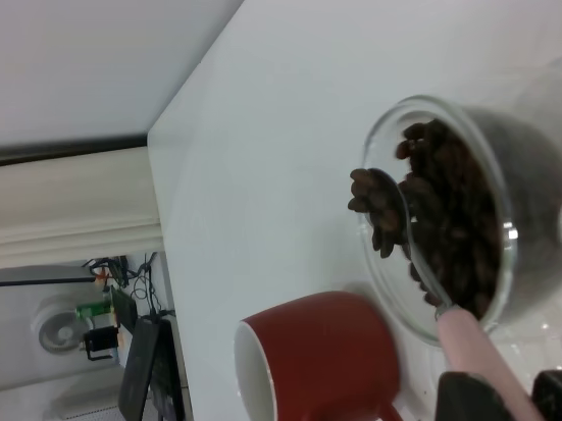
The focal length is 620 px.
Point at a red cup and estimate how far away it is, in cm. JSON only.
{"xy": [317, 359], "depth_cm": 37.0}
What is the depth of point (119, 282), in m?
2.12
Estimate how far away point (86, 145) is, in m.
1.01
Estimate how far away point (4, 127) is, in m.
0.86
